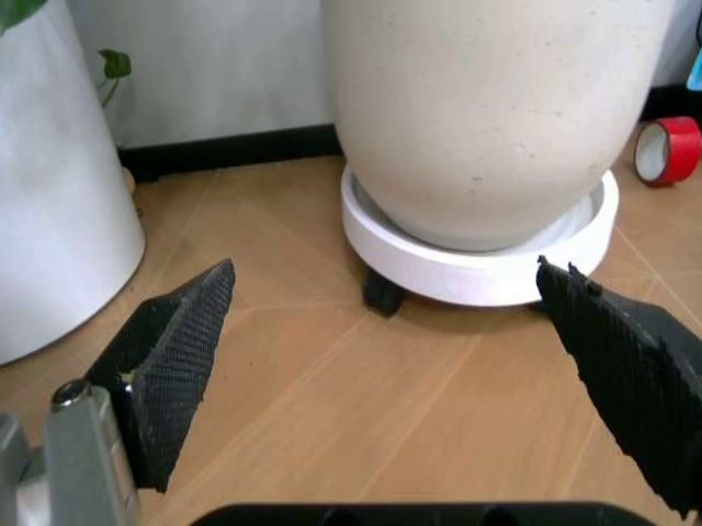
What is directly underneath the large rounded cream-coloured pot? A round white wheeled stand
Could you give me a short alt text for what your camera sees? A robot gripper's black fingers are open over a wood-look floor in front of large pale planters.
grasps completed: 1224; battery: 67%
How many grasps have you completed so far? I have completed 1224 grasps.
Depth to the spot at column 519, row 226, please. Use centimetres. Leave out the unit. 40.0
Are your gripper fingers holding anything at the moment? No, there is nothing between my gripper fingers.
